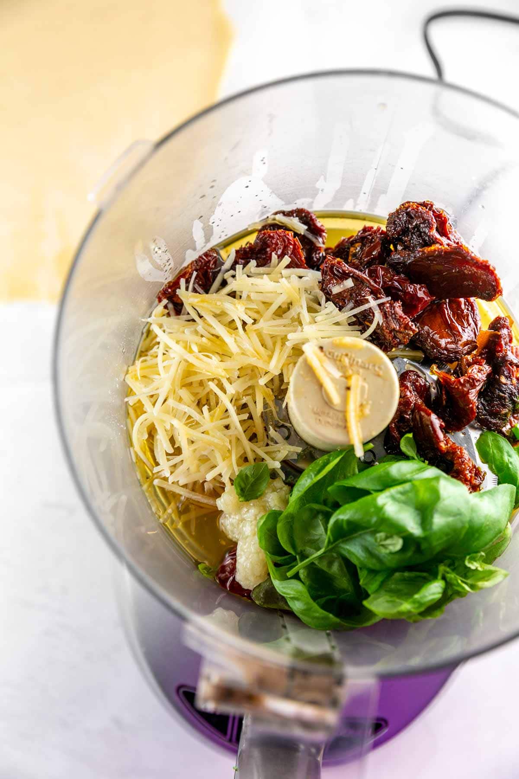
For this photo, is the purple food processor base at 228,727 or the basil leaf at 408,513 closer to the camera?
Closer: the basil leaf

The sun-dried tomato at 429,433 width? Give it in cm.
Close to 2.1 centimeters.

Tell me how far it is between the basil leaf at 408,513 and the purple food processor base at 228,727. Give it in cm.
I'd say 13.7 centimeters.

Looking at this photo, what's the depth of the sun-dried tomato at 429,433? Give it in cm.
I'd say 33.9 centimeters.

